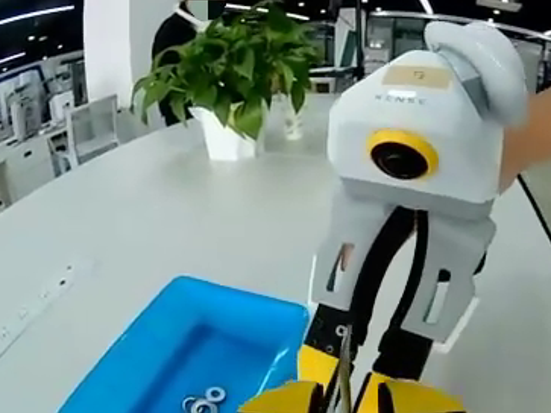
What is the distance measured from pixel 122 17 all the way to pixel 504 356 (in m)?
3.469

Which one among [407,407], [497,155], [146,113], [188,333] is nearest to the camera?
[407,407]

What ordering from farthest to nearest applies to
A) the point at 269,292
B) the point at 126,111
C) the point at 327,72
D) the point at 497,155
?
the point at 126,111
the point at 327,72
the point at 269,292
the point at 497,155

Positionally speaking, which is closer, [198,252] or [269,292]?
[269,292]

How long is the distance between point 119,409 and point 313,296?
0.571 feet

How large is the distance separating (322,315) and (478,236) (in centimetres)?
8.3

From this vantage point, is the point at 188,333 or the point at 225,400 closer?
the point at 225,400

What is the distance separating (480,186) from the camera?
0.106 meters

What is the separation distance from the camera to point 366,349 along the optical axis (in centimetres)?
22.9

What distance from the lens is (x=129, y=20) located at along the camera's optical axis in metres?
2.439

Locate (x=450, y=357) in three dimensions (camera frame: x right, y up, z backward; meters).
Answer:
(0.134, -0.119, -0.204)

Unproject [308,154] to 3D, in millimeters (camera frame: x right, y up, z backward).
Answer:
(71, 116, -699)

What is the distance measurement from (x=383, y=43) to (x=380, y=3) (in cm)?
82.2

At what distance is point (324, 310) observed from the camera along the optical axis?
0.146 meters

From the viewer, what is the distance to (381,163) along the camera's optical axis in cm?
11.7

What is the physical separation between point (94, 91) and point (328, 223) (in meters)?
3.592

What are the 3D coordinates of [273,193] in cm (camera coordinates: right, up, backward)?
(-0.3, 2.1, -52.0)

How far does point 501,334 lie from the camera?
8.29 inches

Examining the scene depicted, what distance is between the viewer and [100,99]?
2094 millimetres

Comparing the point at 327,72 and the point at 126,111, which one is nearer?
the point at 327,72

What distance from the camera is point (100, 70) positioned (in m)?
2.840

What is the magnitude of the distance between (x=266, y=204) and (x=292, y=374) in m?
0.311

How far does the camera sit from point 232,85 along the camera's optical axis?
57.1 cm
